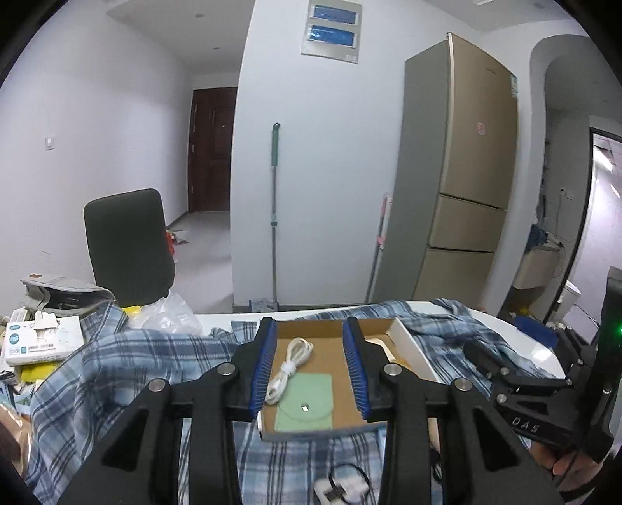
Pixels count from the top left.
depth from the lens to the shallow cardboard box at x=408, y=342 35.1 centimeters
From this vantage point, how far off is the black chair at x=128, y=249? 73.5 centimeters
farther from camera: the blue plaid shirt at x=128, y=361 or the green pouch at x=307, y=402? the green pouch
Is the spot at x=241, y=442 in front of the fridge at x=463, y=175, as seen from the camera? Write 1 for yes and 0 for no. 1
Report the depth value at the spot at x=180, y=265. 209.1 centimeters
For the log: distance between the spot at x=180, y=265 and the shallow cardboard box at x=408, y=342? 225.8 centimeters
